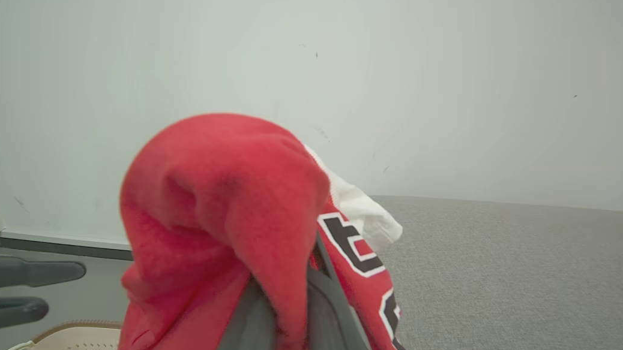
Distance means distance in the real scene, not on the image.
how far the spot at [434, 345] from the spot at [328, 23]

21.9 inches.

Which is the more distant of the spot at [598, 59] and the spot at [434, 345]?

The spot at [598, 59].

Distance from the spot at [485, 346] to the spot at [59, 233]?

42.1 inches.

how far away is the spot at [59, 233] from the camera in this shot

32.3 inches.

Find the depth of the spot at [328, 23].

23.0 inches.

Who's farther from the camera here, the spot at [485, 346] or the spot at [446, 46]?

The spot at [446, 46].

